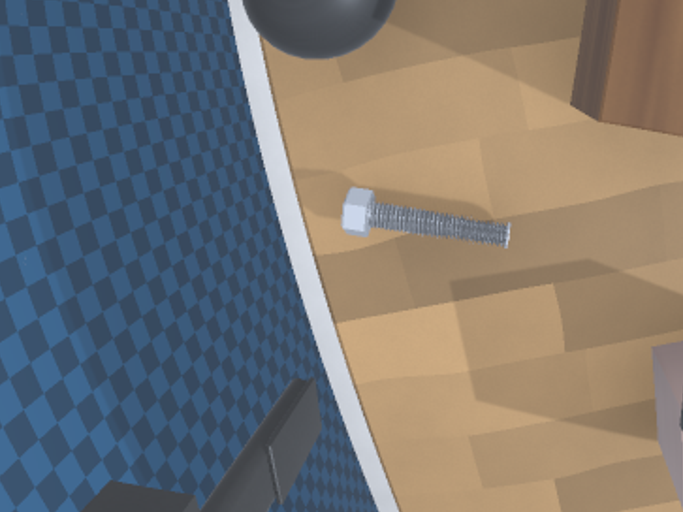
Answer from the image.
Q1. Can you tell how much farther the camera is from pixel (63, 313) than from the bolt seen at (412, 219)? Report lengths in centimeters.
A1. ~31.5cm

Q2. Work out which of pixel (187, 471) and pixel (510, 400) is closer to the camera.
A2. pixel (510, 400)

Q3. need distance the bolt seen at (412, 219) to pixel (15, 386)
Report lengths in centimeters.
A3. ~38.8cm

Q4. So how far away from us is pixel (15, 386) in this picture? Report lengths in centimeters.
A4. ~41.8cm

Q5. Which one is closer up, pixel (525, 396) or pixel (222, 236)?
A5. pixel (525, 396)

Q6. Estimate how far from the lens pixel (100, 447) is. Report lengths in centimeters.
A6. ~49.0cm

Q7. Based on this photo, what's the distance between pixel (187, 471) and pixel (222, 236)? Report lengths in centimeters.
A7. ~30.5cm

